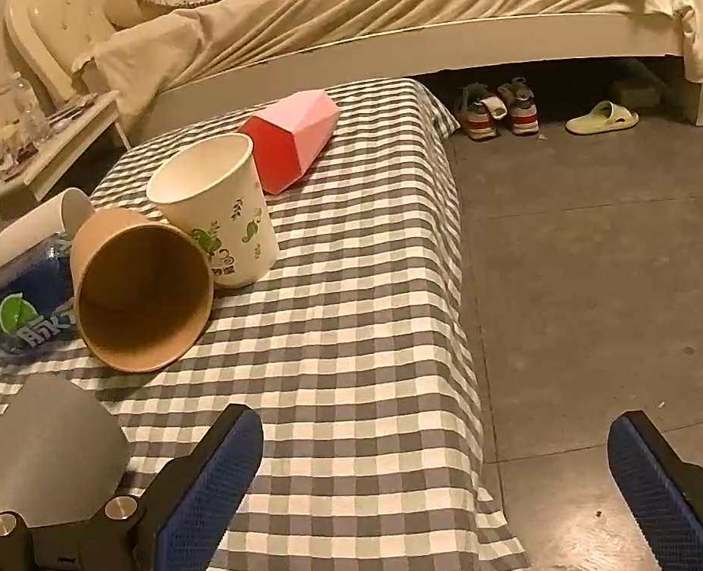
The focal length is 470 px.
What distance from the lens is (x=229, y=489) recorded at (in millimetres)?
96

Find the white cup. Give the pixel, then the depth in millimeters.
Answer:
(216,208), 257 millimeters

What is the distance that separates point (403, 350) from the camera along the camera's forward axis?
23.4 cm

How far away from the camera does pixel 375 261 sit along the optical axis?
28.7 centimetres

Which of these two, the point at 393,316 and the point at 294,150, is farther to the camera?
the point at 294,150

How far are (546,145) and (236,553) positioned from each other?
133.5 cm

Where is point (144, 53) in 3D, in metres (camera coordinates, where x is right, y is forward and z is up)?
(-0.659, 1.217, 0.688)

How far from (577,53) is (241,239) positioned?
3.925 feet

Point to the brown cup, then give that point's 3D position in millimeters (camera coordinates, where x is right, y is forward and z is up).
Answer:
(144, 288), at (-152, 320, -2)

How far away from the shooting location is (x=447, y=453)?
0.623 feet

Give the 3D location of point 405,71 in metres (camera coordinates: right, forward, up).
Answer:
(0.127, 1.173, 0.575)

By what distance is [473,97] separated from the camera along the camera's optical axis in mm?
1321

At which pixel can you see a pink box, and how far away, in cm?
[289,135], 34.1 cm

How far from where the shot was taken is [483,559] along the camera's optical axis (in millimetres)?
170

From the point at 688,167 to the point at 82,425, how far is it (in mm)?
1402

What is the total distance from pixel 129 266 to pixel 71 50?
1.469 m

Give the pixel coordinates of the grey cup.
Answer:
[37,456]

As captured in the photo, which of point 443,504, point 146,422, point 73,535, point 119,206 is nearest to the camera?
point 73,535

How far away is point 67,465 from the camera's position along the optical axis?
0.180 meters

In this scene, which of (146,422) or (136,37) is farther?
(136,37)

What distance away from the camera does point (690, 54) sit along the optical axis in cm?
97.6
